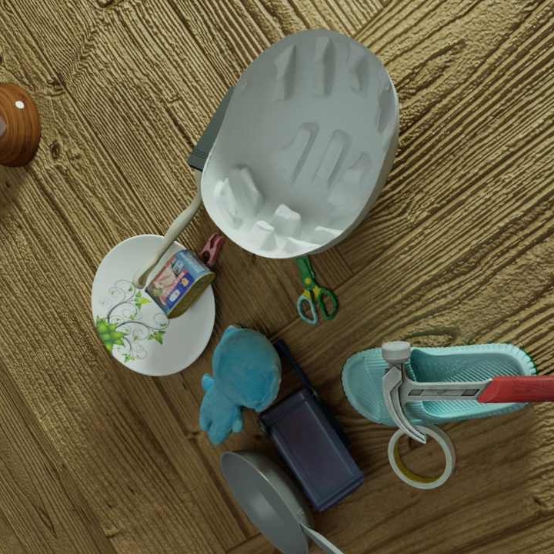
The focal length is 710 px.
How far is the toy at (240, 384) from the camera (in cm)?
106.1
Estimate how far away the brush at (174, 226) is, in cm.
107.4
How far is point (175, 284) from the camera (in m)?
1.054
